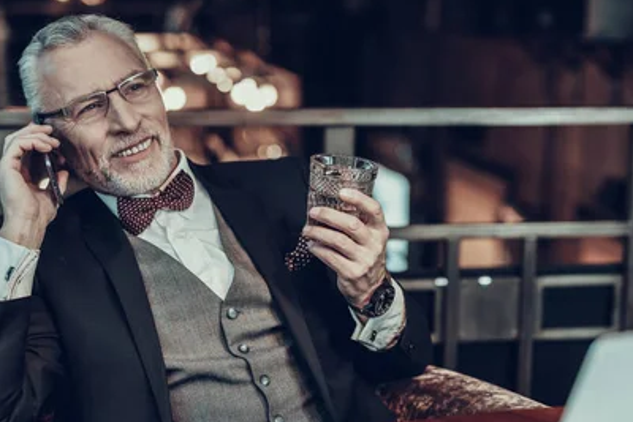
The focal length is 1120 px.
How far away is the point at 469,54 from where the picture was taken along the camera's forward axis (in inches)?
361

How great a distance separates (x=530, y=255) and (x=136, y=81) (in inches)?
46.4

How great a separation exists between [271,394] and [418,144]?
9765 millimetres

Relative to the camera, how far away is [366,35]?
12.3m

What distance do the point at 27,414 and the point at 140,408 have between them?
0.17m

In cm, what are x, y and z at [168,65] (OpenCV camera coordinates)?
(-88, -86, 667)

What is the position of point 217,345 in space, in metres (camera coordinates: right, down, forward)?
(-0.17, 0.22, 1.86)

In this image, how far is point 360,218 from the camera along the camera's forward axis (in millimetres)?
1677

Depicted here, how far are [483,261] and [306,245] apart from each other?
7425 mm

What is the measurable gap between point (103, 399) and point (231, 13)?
981 cm

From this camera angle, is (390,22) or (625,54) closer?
(625,54)

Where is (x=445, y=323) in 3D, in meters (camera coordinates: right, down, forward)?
(0.31, 0.27, 2.69)

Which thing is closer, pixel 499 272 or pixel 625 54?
pixel 499 272

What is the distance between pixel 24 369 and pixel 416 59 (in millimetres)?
9429

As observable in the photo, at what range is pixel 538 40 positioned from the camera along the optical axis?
24.0ft

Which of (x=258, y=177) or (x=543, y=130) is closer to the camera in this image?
(x=258, y=177)

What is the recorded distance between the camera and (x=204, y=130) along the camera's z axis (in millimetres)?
8147

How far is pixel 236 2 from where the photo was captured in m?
11.4

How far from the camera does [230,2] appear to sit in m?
11.4

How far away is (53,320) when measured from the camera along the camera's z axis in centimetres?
180

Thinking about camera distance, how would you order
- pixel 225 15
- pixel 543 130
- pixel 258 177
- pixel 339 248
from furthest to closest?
pixel 225 15, pixel 543 130, pixel 258 177, pixel 339 248

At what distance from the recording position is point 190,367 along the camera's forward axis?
1833 mm

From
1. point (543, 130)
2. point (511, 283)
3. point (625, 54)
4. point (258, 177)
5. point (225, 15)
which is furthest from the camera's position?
point (225, 15)
